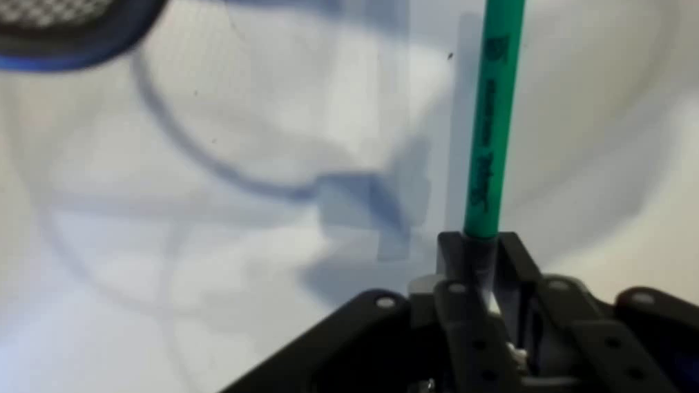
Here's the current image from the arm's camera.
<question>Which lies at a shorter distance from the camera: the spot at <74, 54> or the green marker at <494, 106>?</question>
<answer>The spot at <74, 54>.</answer>
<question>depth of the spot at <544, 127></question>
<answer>19.1 cm.</answer>
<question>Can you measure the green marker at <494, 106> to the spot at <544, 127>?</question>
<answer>6.9 cm.</answer>
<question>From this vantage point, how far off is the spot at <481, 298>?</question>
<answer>12.2 cm.</answer>
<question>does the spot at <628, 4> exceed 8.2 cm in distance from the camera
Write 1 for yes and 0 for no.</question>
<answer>1</answer>
